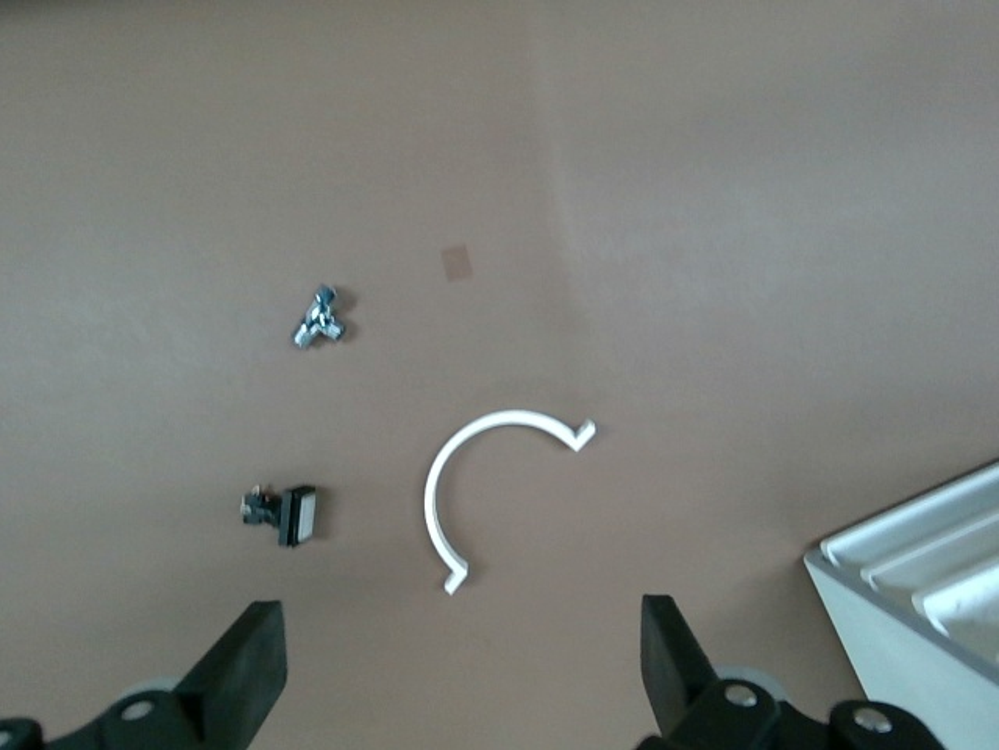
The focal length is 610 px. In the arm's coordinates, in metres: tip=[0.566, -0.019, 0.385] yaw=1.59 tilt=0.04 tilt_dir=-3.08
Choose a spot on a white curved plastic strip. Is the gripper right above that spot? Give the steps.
White curved plastic strip: at (515, 417)
Going straight down, the gripper lands at: (494, 428)
Gap right in the picture: about 0.019 m
Gap up in the picture: about 0.010 m
Picture right, in the arm's axes = (cos(yaw), sin(yaw)) = (cos(1.59), sin(1.59)) = (-0.019, 1.000)
Picture up, in the arm's axes = (-sin(yaw), cos(yaw)) = (-1.000, -0.019)
Move = gap right * picture right + gap up * picture up = 0.019 * (-0.019, 1.000) + 0.010 * (-1.000, -0.019) = (-0.010, 0.019) m
New position = tip + move = (0.566, -0.019) + (-0.010, 0.019) = (0.556, 0.000) m
Distance to move = sqrt((-0.010)^2 + 0.019^2) = 0.021 m
Lined up (within 0.02 m)? 0.021 >= 0.02, so no
